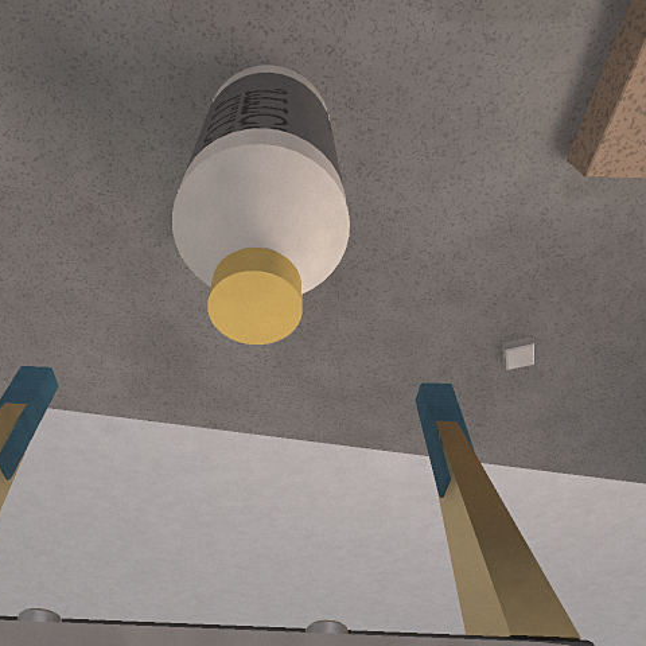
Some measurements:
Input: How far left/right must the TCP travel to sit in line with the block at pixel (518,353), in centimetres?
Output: right 18.6 cm
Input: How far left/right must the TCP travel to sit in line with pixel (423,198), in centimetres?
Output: right 9.3 cm
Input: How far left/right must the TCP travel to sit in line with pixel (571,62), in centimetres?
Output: right 15.5 cm
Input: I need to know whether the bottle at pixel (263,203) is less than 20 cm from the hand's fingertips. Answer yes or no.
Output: yes
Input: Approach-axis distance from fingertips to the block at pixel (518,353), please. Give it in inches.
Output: 7.7 in
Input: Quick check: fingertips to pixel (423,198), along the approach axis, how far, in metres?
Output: 0.202 m
